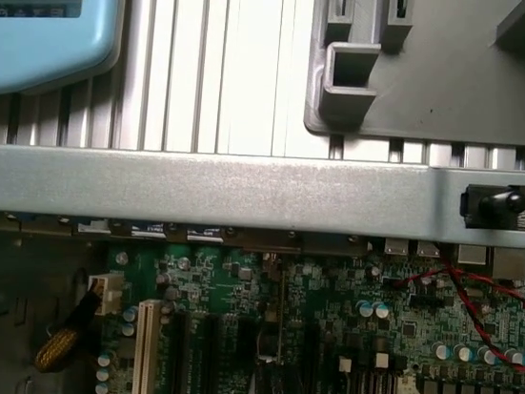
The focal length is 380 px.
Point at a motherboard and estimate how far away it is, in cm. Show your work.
Position in the image: (206, 310)
Edge pixels: (102, 339), (490, 351)
Span in pixels = sqrt((490 - 102)^2 + (351 - 339)^2) = 388 px
Actual span ≈ 23.5 cm
Distance from the camera = focal length * actual span / span in pixels = 380 * 23.5 / 388 = 23.0 cm
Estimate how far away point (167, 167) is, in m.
0.088
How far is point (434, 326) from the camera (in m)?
0.222
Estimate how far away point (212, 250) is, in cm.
23.7
